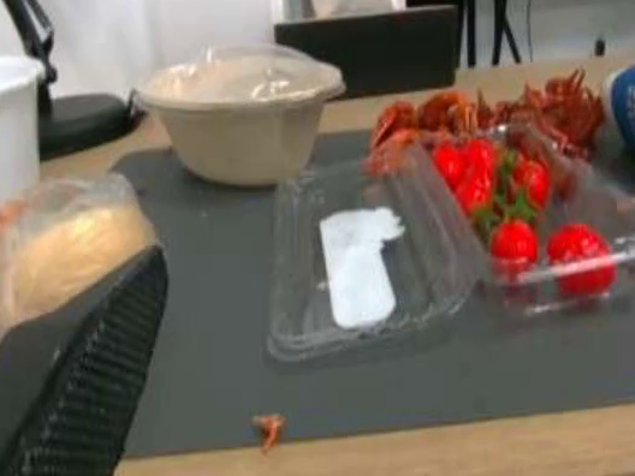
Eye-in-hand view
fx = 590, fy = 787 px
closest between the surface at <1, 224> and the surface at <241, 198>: surface at <1, 224>
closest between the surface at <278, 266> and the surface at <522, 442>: surface at <522, 442>
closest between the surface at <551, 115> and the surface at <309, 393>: surface at <309, 393>
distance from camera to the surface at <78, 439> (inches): 3.6
